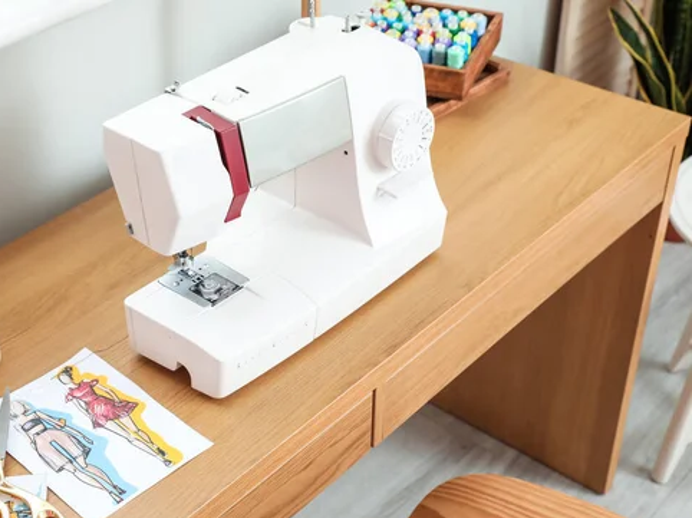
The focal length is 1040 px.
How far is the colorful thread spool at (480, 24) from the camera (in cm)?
175.7
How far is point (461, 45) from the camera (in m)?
1.70
